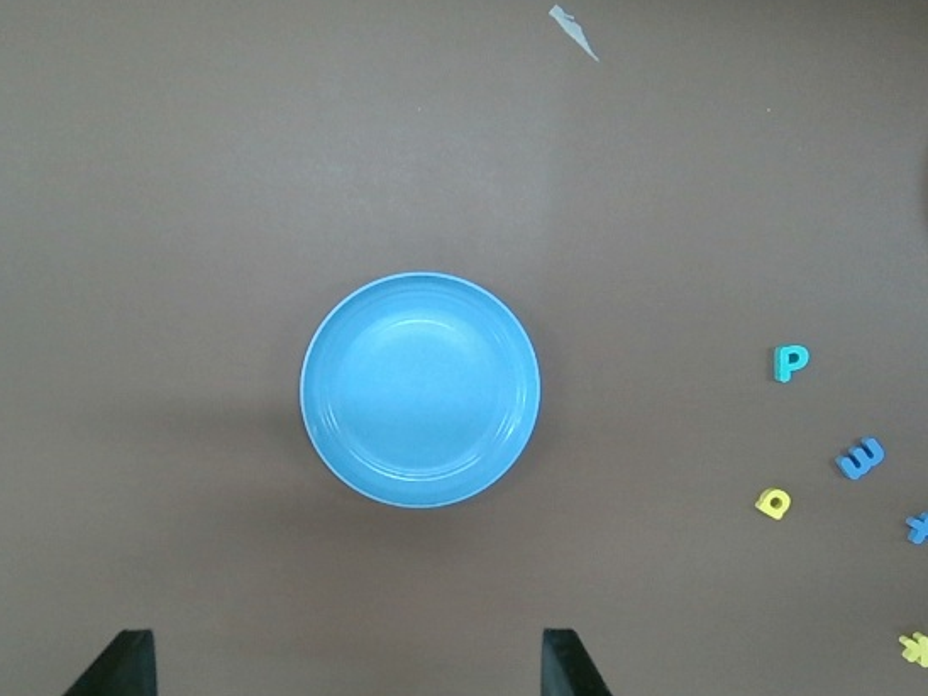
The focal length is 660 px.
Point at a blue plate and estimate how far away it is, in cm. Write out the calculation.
Position in the image: (420, 390)
Edge pixels: (300, 390), (541, 390)
Apparent span = 541 − 300 = 241 px
Physical span ≈ 19.9 cm
Depth = focal length × physical span / apparent span = 660 × 19.9 / 241 = 54.5 cm
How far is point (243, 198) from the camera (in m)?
0.538
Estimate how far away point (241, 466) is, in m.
0.574
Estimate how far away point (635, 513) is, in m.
0.587
